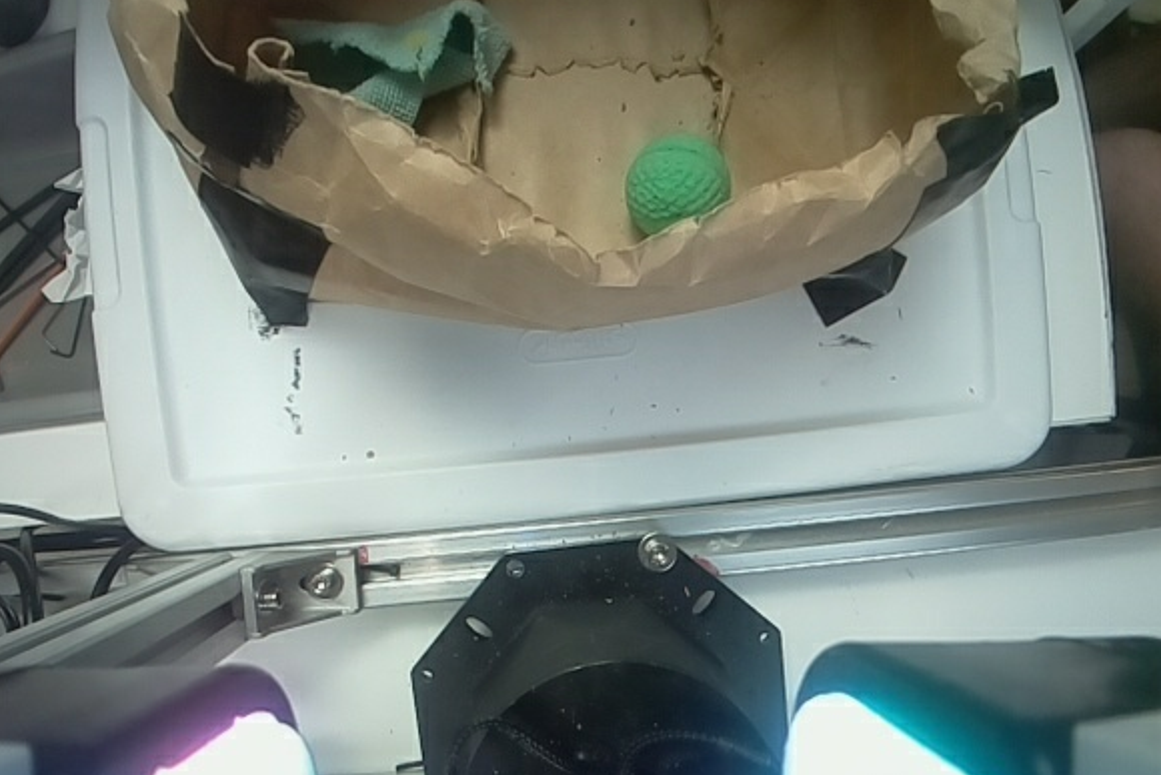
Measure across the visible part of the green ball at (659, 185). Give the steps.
Real size ≈ 4.0 cm
Edge pixels: (624, 199), (723, 161)
Size in the image = √((723 − 624)² + (199 − 161)²) = 106 px
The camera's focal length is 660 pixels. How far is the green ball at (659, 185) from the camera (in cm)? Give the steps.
Distance = focal length × real size / size in the image = 660 × 4.0 / 106 = 24.9 cm
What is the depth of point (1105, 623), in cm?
29.0
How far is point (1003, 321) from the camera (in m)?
0.284
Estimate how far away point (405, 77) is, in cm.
25.3
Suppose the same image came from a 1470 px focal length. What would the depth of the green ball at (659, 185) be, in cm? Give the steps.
Distance = focal length × real size / size in the image = 1470 × 4.0 / 106 = 55.5 cm
